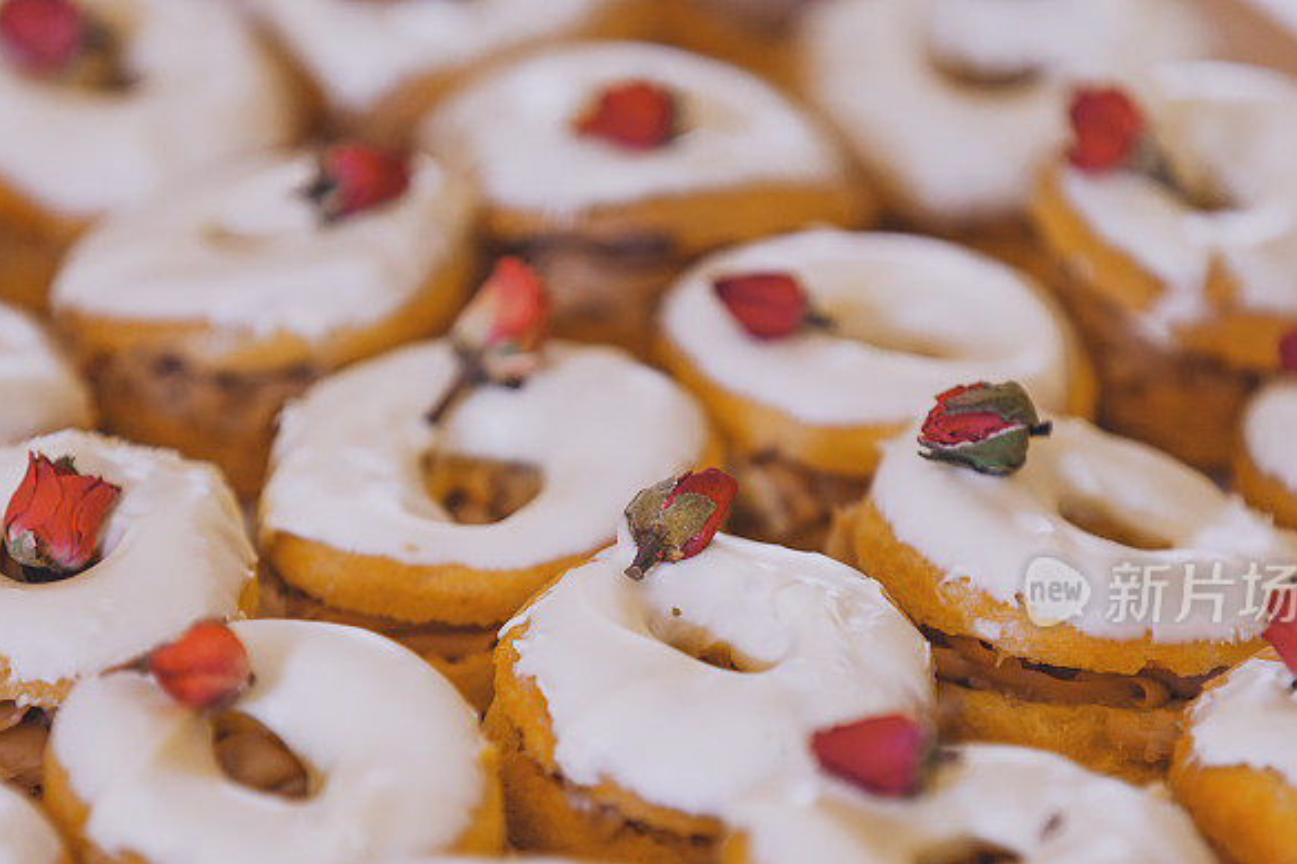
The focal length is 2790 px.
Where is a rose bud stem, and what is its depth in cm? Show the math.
Location: (496, 334)
Edges: (436, 425), (534, 272)
Apparent size = sqrt((534 - 436)**2 + (425 - 272)**2) = 182 px
Physical size ~ 3.5 cm
Distance = focal length * physical size / apparent size = 2790 * 3.5 / 182 = 53.7 cm
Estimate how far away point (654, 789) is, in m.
0.442
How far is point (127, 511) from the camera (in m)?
0.489
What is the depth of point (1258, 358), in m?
0.562
